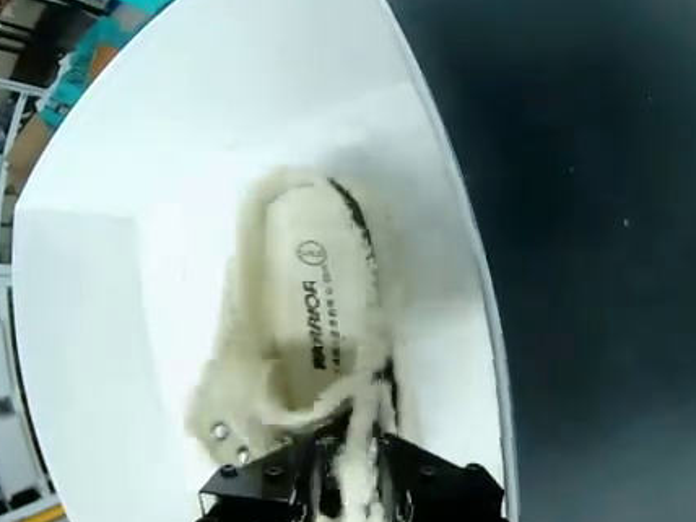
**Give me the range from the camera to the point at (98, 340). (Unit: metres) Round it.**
0.23 m

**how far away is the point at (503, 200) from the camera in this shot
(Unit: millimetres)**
183 mm

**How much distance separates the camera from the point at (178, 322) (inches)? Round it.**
11 in

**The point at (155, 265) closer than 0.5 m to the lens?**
yes

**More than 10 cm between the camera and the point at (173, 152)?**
yes

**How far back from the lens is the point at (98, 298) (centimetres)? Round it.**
24 cm

